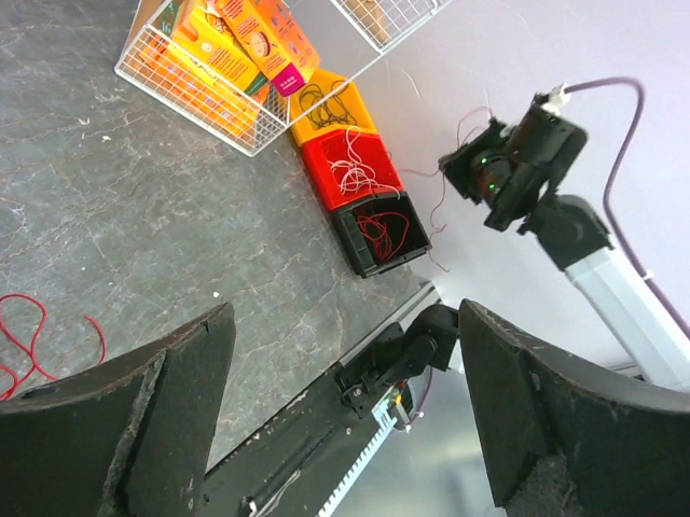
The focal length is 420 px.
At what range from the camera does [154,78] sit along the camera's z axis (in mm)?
505

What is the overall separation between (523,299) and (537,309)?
0.102 ft

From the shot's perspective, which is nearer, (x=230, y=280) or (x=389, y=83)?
(x=230, y=280)

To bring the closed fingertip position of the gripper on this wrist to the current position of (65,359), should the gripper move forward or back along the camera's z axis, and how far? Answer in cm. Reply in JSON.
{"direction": "forward", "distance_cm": 18.9}

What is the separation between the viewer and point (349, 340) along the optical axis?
0.621m

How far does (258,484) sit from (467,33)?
0.770 meters

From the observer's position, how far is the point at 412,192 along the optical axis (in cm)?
87.5

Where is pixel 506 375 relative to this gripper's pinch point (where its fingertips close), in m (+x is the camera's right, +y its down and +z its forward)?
(0.040, 0.009, -0.047)

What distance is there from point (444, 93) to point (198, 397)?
79.6 cm

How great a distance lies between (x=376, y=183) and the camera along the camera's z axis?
0.742 m

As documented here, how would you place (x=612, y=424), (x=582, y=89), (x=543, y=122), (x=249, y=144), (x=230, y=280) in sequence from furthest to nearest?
(x=582, y=89)
(x=249, y=144)
(x=230, y=280)
(x=543, y=122)
(x=612, y=424)

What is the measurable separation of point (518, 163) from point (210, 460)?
1.415ft

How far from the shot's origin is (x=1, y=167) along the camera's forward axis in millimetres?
358

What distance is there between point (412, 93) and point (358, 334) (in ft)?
1.595

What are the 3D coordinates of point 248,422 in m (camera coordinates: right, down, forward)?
(-0.108, 0.171, 0.442)

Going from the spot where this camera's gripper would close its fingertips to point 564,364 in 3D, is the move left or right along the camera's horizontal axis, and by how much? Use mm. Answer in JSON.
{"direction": "right", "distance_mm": 47}

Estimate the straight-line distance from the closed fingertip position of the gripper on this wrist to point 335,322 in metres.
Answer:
0.471

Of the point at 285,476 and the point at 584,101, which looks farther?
the point at 584,101

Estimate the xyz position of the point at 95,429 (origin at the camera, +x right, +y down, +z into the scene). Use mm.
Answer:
(-42, 28, 68)

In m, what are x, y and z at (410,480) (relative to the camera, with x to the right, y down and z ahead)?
(0.083, 0.314, 0.595)

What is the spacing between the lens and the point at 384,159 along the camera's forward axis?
79.8 cm

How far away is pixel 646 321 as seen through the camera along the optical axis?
439 millimetres

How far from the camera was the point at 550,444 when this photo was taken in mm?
80

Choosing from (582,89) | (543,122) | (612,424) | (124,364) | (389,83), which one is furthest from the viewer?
(389,83)

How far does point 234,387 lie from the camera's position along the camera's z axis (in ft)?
1.462

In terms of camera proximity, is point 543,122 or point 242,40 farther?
point 242,40

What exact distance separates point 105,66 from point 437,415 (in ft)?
2.259
